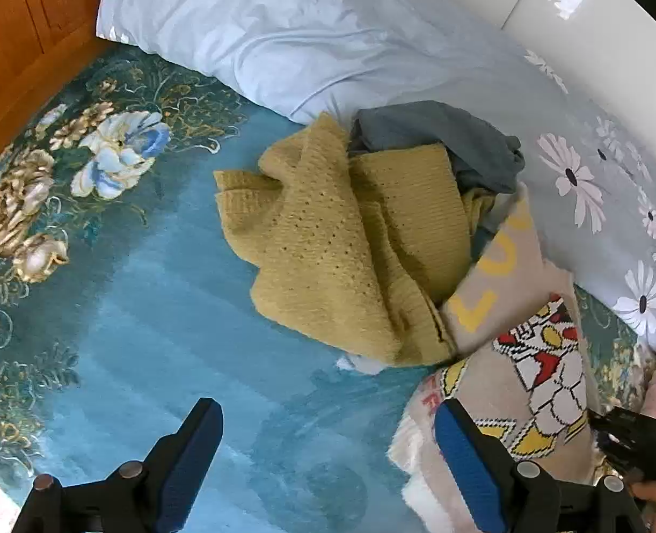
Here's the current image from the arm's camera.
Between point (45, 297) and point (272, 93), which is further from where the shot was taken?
point (272, 93)
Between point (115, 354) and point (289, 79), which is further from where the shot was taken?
point (289, 79)
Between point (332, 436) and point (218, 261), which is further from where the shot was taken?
point (218, 261)
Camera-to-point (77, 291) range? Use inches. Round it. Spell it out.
fourteen inches
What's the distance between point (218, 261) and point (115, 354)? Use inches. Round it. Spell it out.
seven inches
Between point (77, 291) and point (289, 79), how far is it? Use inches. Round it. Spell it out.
eighteen inches
